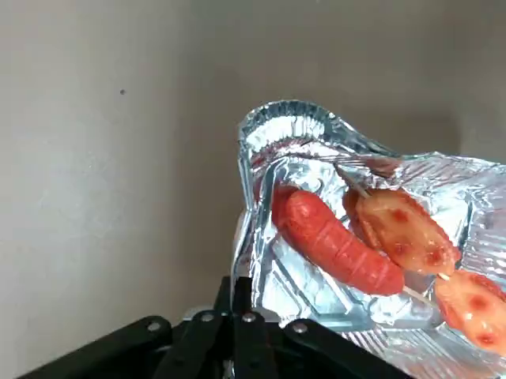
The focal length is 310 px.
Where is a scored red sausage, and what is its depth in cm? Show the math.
Pixel: (341, 249)
Opposite edges: (273, 194), (389, 294)
Apparent size = √((389 - 273)² + (294 - 194)²) = 153 px
Actual size ≈ 9.6 cm
Depth = focal length × actual size / apparent size = 310 × 9.6 / 153 = 19.5 cm
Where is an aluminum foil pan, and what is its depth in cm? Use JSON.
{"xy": [292, 125], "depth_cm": 15.9}
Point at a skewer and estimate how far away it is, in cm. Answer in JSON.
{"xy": [417, 297], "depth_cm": 21.8}
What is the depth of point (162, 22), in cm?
19.4
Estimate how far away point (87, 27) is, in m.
0.19
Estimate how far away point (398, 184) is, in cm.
19.7
